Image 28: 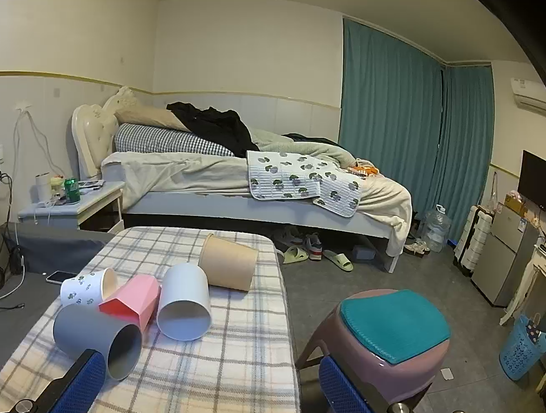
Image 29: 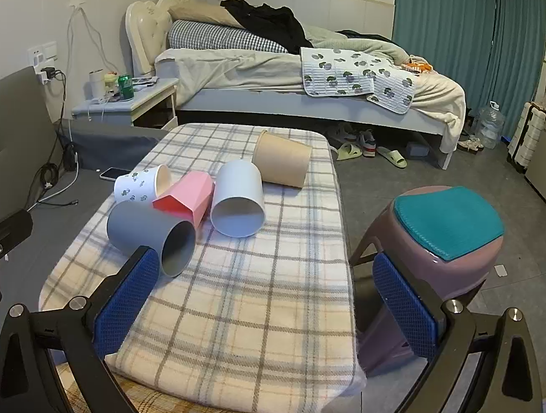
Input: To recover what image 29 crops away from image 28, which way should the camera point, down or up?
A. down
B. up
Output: B. up
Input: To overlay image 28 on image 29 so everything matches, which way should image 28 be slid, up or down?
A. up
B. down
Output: A. up
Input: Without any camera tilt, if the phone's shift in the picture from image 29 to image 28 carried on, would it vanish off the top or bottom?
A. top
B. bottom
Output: B. bottom
